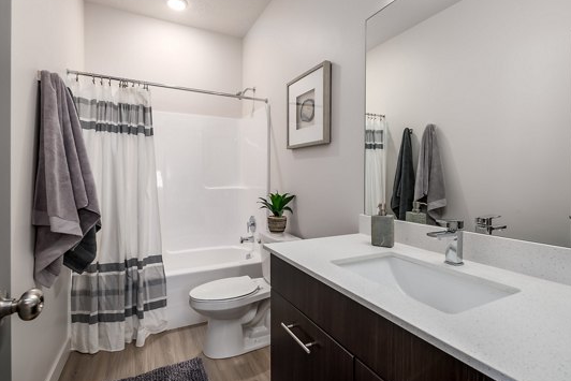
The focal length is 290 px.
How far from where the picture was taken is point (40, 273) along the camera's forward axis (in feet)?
4.32

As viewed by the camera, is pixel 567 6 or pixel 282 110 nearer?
pixel 567 6

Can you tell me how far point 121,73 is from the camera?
2.57 metres

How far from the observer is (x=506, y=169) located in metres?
0.97

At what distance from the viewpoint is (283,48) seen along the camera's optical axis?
2220mm

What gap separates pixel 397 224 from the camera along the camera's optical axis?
1.32 metres

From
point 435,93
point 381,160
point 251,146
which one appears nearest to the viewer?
point 435,93

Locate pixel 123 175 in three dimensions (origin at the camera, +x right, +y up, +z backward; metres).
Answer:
(-1.17, 0.11, -2.03)

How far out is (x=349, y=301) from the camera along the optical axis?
0.79 meters

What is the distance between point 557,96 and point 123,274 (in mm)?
2394

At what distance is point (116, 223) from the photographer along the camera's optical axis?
78.4 inches

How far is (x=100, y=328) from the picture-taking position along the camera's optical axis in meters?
1.96

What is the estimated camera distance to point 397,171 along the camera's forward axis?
1322 millimetres

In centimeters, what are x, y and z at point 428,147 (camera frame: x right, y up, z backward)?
(59, 18, -119)

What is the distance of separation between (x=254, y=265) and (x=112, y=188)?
48.8 inches

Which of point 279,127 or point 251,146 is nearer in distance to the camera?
point 279,127

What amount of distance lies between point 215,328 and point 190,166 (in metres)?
1.62

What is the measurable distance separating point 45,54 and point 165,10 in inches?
57.1

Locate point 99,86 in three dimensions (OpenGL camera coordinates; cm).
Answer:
(-134, 75, -200)

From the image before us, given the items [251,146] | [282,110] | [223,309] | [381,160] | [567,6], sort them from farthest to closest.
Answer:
[251,146] > [282,110] > [223,309] > [381,160] > [567,6]

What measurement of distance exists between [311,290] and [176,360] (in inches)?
55.4

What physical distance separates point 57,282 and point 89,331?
1.51 feet

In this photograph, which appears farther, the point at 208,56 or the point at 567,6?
the point at 208,56
